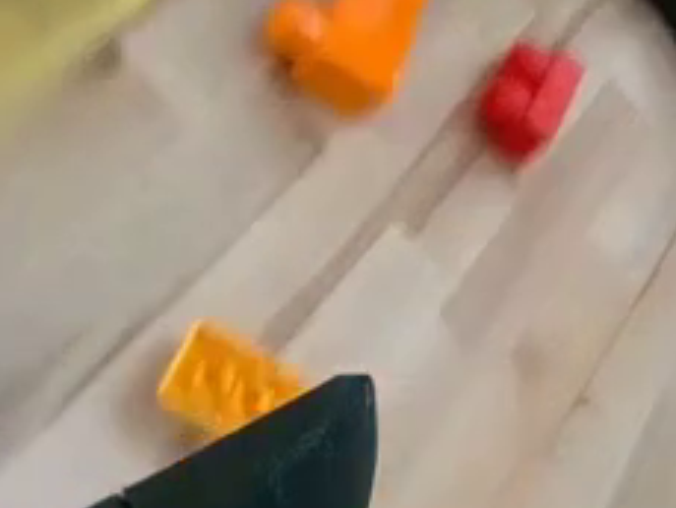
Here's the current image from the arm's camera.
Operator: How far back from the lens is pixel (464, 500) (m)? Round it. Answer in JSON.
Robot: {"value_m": 0.42}
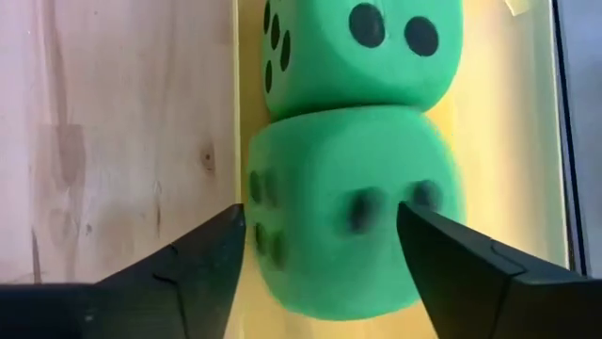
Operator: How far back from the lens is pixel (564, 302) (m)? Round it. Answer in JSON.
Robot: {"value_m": 0.05}
